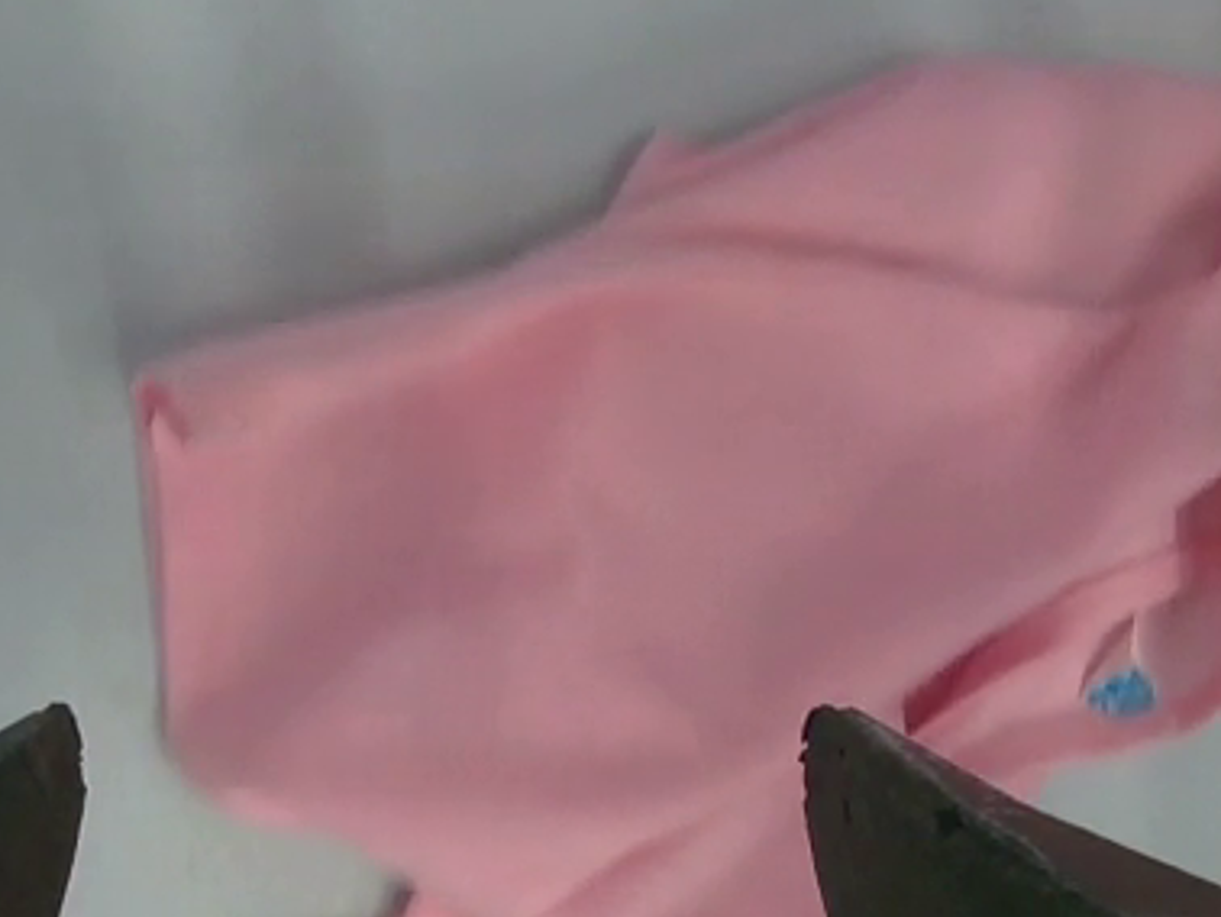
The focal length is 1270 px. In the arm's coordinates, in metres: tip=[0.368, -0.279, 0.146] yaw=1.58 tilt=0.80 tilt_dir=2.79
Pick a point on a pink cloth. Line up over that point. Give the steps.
Pink cloth: pixel (944, 405)
Going straight down, the gripper lands at: (231, 590)
Offset right in the picture ~ 0.165 m
Offset up in the picture ~ 0.039 m
Picture right, in the arm's axes = (cos(yaw), sin(yaw)) = (cos(1.58), sin(1.58)) = (-0.009, 1.000)
Picture up, in the arm's axes = (-sin(yaw), cos(yaw)) = (-1.000, -0.009)
Move = offset right * picture right + offset up * picture up = 0.165 * (-0.009, 1.000) + 0.039 * (-1.000, -0.009) = (-0.040, 0.165) m
Target = tip + move = (0.368, -0.279) + (-0.040, 0.165) = (0.328, -0.114) m
Length of the move = sqrt((-0.040)**2 + 0.165**2) = 0.170 m
Lined up before the move (within 0.02 m)? 0.170 >= 0.02, so no
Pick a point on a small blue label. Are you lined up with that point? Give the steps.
Small blue label: pixel (1125, 695)
Going straight down, the gripper lands at: (231, 590)
Offset right in the picture ~ 0.250 m
Offset up in the picture ~ -0.042 m
Picture right, in the arm's axes = (cos(yaw), sin(yaw)) = (cos(1.58), sin(1.58)) = (-0.009, 1.000)
Picture up, in the arm's axes = (-sin(yaw), cos(yaw)) = (-1.000, -0.009)
Move = offset right * picture right + offset up * picture up = 0.250 * (-0.009, 1.000) + (-0.042) * (-1.000, -0.009) = (0.040, 0.250) m
Target = tip + move = (0.368, -0.279) + (0.040, 0.250) = (0.408, -0.029) m
Length of the move = sqrt(0.040**2 + 0.250**2) = 0.253 m
Lined up (within 0.02 m)? 0.253 >= 0.02, so no
